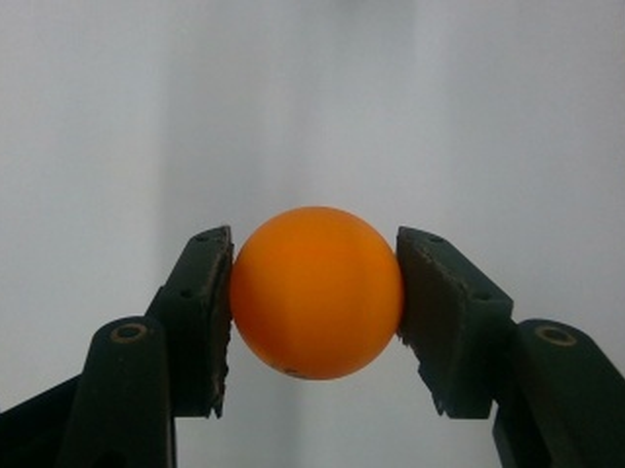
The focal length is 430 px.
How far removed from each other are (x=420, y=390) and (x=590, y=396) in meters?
0.223

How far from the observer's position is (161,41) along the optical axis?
0.301 m

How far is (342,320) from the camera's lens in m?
0.077

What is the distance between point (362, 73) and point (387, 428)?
22.3cm

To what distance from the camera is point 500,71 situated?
26.0 cm

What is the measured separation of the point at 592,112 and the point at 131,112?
29.6 centimetres

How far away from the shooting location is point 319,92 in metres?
0.279

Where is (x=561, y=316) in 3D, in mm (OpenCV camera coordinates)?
(139, 47, 250)

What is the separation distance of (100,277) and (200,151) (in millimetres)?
121

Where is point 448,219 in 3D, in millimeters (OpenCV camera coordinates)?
(81, -9, 262)

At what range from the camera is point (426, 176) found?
26.5 cm

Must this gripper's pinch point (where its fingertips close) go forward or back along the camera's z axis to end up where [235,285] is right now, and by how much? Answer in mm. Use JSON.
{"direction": "back", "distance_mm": 30}

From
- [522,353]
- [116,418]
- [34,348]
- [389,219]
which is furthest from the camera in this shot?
[34,348]

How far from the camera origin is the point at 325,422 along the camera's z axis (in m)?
0.270

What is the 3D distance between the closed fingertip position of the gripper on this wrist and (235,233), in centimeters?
18.0

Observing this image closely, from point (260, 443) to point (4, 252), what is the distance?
0.818ft

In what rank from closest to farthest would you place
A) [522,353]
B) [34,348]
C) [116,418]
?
[116,418]
[522,353]
[34,348]

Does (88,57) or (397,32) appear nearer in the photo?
(397,32)

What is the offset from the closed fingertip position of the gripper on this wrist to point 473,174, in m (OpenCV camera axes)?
(0.095, -0.043, 0.146)

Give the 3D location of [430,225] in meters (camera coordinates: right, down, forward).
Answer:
(0.071, -0.005, 0.264)

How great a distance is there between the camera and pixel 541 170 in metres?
0.254

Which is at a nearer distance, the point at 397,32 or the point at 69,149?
the point at 397,32

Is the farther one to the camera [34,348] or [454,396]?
[34,348]

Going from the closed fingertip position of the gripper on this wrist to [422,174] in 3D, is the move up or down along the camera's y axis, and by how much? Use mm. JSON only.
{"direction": "up", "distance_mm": 44}

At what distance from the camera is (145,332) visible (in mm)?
60

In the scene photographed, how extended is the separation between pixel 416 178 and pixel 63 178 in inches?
10.22

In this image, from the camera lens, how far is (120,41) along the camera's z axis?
0.307 meters
